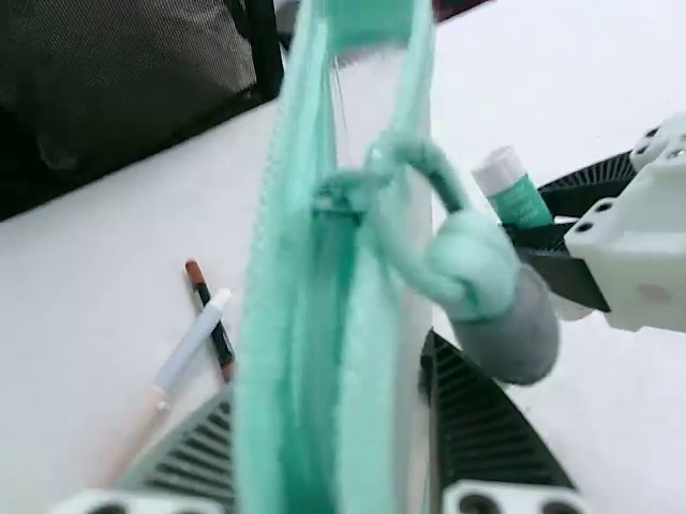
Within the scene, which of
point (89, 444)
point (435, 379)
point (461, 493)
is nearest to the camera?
point (461, 493)

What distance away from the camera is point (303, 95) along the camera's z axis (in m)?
0.11

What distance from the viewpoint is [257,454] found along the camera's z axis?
80 mm

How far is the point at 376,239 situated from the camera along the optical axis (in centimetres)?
8.7

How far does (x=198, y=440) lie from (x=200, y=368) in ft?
0.70

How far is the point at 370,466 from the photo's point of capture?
0.08 metres

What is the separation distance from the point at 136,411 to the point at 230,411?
22.7 cm

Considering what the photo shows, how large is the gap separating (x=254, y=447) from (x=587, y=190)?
18.9 centimetres

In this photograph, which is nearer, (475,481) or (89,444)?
(475,481)

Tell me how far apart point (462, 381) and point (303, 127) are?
0.209 feet

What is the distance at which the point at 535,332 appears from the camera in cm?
10.1

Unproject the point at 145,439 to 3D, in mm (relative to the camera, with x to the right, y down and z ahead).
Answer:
(-107, 107, 279)

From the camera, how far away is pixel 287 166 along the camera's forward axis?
97 mm

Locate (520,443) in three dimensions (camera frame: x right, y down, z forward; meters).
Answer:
(0.033, 0.034, 0.086)

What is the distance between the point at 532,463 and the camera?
82 millimetres

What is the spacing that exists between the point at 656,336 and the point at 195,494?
32.2 centimetres

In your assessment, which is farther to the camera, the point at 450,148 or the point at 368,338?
the point at 450,148

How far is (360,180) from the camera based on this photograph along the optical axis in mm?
87

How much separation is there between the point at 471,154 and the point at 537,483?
0.40m

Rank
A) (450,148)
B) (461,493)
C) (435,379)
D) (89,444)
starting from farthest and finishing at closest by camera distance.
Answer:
(450,148), (89,444), (435,379), (461,493)

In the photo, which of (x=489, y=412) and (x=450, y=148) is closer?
(x=489, y=412)

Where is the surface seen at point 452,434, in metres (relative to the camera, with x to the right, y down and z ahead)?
(0.022, 0.033, 0.089)

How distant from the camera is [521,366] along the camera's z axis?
0.347ft
